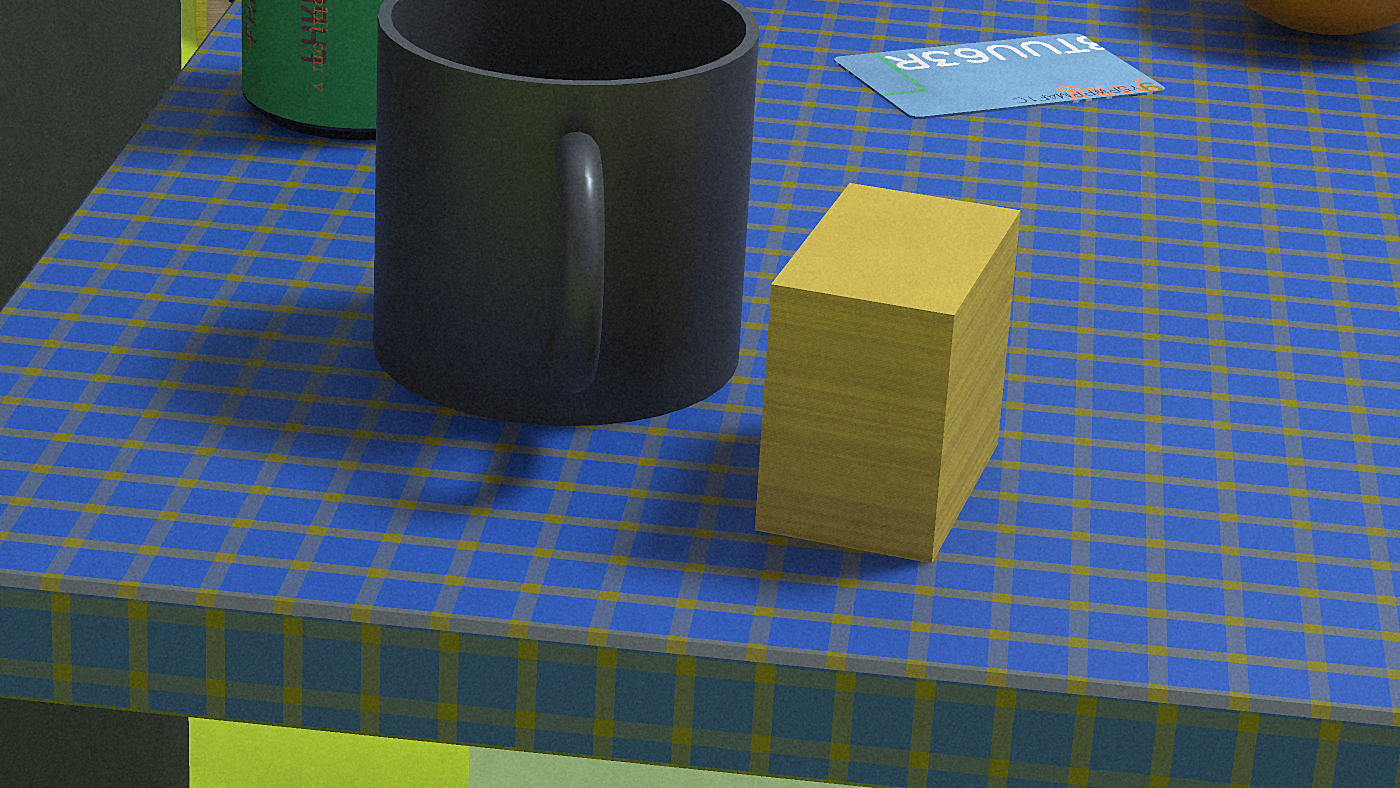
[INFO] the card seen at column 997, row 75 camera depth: 40.5 inches
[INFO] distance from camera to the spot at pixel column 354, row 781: 75.8 inches
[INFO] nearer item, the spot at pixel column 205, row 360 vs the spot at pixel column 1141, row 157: the spot at pixel column 205, row 360
